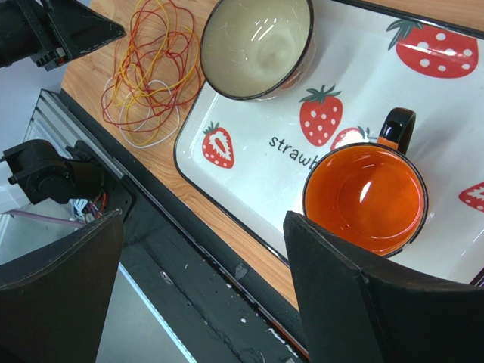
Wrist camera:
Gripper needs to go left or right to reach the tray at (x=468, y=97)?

Right

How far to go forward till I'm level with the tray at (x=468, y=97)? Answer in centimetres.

14.7 centimetres

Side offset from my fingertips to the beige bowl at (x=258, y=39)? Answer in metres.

Right 0.063 metres

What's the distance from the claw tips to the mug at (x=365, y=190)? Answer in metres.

0.227 metres

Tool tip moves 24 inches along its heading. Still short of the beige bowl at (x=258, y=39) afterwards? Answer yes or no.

No

